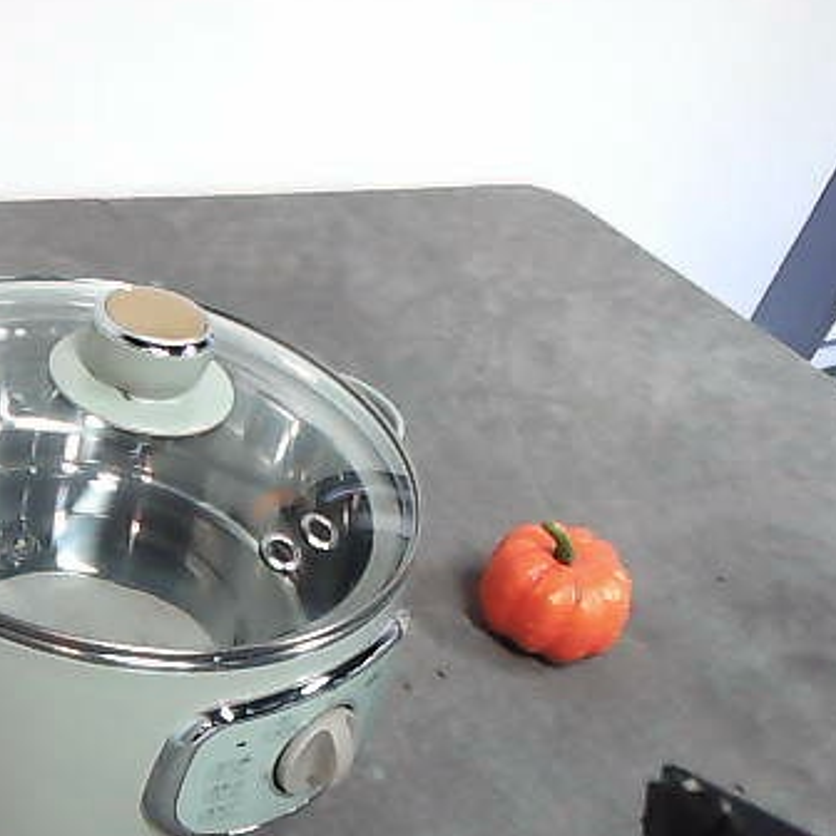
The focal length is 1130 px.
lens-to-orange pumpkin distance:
600 mm.
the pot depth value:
560 mm.
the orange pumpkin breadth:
79 mm.
